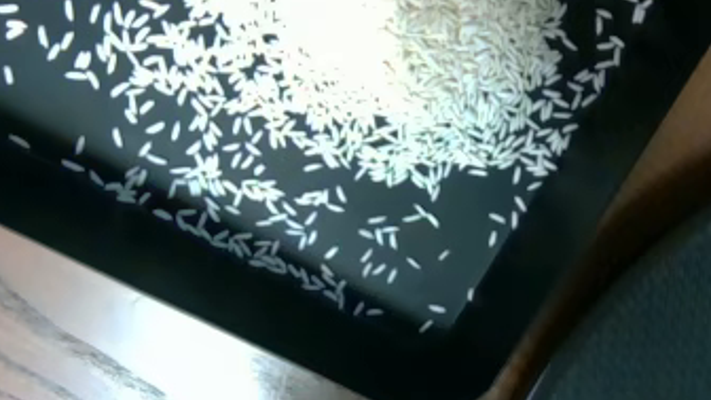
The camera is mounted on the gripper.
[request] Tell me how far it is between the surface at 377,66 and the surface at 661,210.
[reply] 12.2 centimetres.
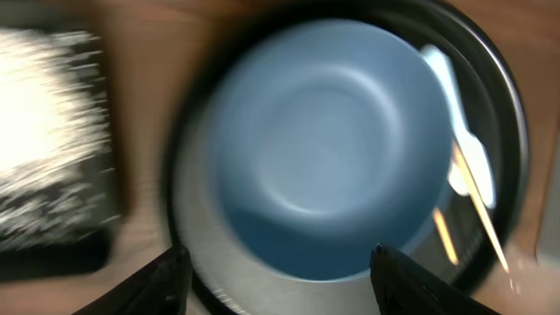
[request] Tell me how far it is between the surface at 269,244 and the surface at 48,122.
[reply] 20.3 centimetres.
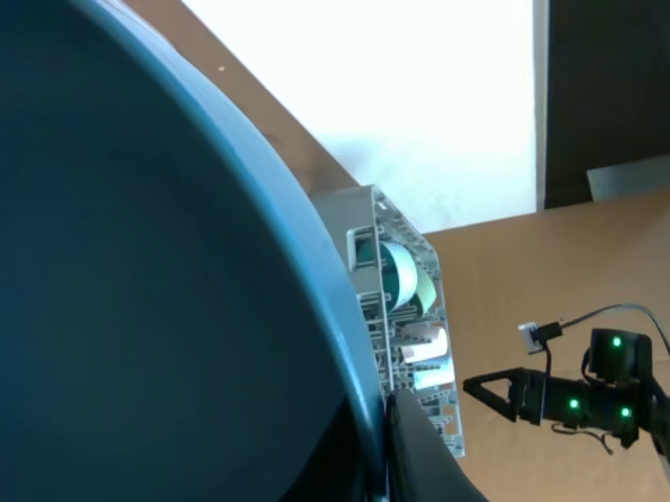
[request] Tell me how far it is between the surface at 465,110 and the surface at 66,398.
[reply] 68.4 centimetres.
